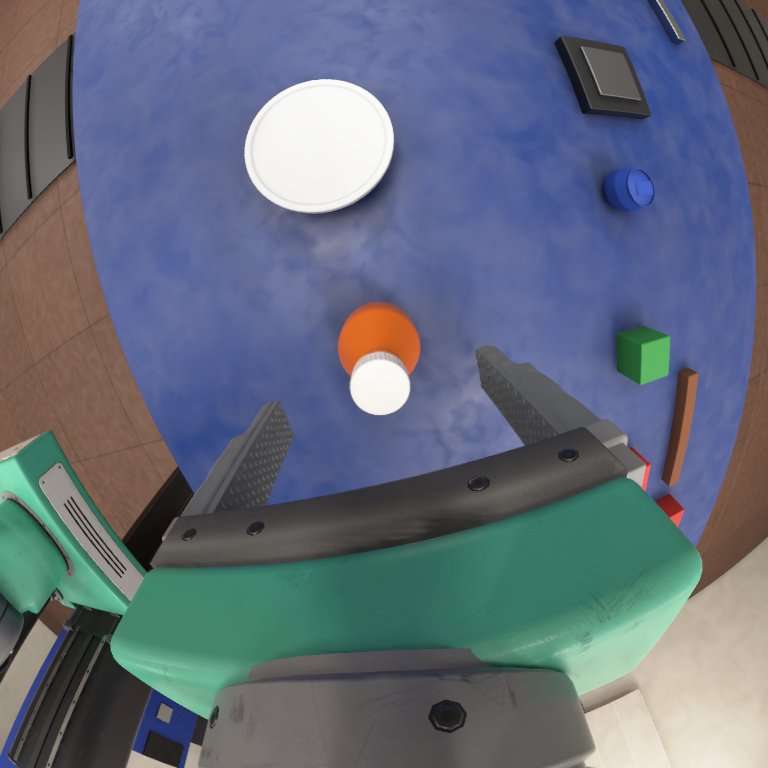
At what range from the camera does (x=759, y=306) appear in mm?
1091

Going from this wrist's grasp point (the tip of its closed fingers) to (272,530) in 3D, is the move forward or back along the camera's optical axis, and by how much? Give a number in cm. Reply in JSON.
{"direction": "back", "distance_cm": 11.8}

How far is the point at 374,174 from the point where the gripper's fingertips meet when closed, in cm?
16.1

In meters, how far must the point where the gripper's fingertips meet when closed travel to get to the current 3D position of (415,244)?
0.156

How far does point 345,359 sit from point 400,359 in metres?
0.058

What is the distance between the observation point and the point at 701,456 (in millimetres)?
377

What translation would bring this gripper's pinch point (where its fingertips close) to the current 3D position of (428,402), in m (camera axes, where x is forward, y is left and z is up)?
(0.142, -0.045, -0.012)

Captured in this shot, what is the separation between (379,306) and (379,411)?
101mm

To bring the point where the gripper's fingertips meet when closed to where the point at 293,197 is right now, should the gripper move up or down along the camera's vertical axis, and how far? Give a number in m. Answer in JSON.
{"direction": "up", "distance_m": 0.144}

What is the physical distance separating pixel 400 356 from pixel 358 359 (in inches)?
1.27

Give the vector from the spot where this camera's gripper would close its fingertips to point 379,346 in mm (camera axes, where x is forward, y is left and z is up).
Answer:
(33, 1, 30)

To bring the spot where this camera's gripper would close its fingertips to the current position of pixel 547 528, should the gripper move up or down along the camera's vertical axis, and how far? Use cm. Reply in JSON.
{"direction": "down", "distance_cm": 1.8}

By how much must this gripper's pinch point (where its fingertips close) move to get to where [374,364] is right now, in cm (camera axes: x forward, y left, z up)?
(0.0, 0.3, 1.6)

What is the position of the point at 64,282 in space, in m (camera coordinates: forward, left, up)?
(1.012, 1.442, 0.458)

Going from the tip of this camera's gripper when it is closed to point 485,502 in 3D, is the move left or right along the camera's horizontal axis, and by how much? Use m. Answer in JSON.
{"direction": "right", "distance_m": 0.021}

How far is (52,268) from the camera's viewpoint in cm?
98.1

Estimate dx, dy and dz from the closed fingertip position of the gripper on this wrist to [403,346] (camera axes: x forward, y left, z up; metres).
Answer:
(0.047, -0.015, 0.031)

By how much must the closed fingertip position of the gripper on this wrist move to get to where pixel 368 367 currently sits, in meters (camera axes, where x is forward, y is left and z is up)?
(0.000, 0.007, 0.015)

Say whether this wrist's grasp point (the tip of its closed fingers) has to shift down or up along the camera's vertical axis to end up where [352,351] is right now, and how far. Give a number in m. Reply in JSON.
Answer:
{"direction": "up", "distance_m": 0.028}

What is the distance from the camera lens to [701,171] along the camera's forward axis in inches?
8.96
